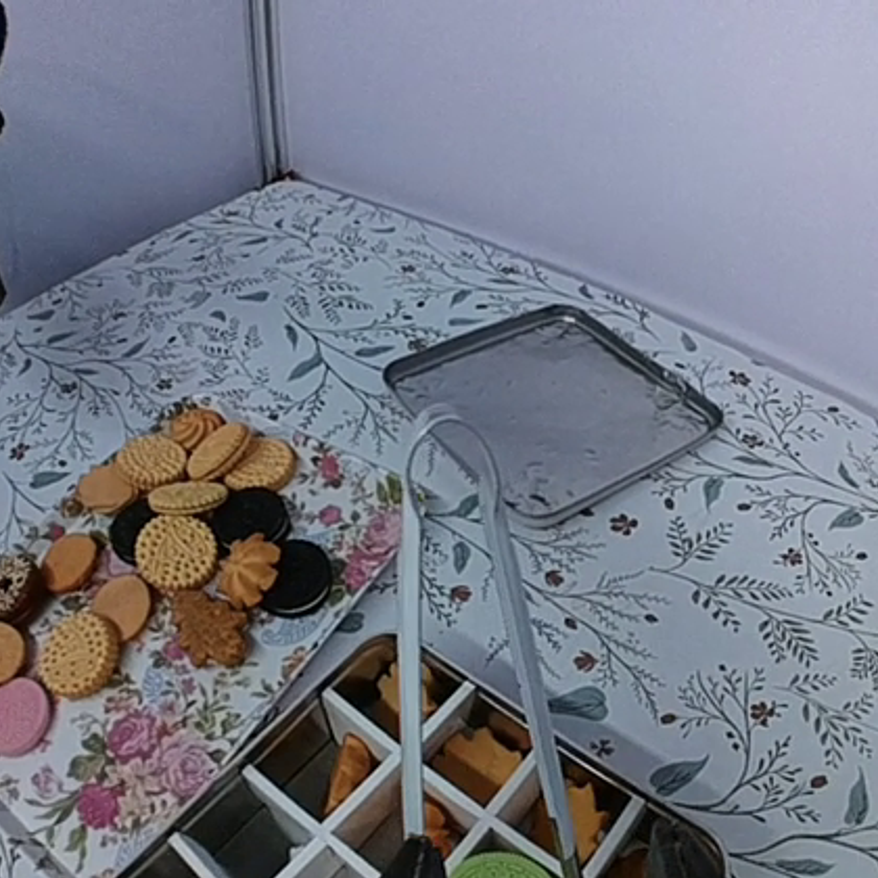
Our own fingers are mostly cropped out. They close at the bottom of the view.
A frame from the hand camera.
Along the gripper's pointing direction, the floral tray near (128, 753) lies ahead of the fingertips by 15.2 centimetres.
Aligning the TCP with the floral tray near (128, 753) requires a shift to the left.
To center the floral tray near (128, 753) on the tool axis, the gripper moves 20.1 centimetres to the left and 15.1 centimetres down.
